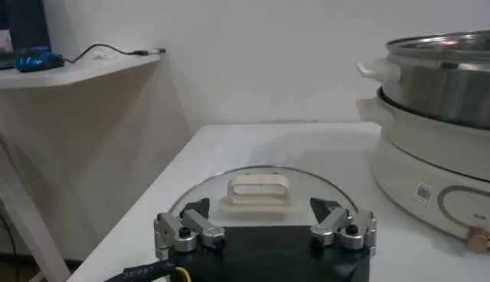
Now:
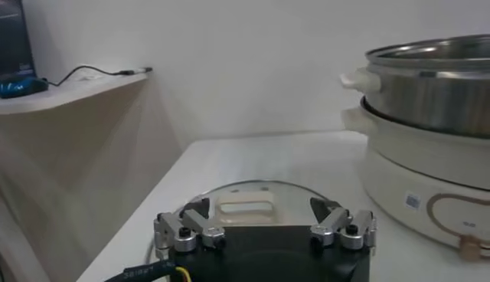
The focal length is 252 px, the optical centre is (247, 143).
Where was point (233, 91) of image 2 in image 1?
[246, 77]
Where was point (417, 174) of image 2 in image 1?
[431, 166]
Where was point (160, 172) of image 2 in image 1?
[169, 154]
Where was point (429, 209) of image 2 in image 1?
[440, 201]
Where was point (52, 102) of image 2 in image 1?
[70, 78]
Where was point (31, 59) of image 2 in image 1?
[46, 35]
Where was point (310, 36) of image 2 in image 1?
[327, 24]
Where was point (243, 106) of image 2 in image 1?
[255, 92]
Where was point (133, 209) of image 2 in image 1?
[141, 189]
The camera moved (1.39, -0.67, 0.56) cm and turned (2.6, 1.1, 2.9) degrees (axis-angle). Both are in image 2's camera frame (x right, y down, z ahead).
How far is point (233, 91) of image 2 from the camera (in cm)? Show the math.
In image 1: (246, 77)
Lens distortion: small
Without the rotation = (246, 77) rotated by (-2.6, -1.1, -2.9) degrees = (238, 89)
Disparity in x = 238 - 233 = 5 px, too small to triangulate
Estimated depth ≈ 68.7 cm
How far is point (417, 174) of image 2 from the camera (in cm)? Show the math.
In image 1: (431, 166)
Lens distortion: small
Without the rotation = (431, 166) rotated by (-2.6, -1.1, -2.9) degrees = (426, 168)
Disparity in x = 426 - 417 = 9 px, too small to triangulate
Estimated depth ≈ 29.1 cm
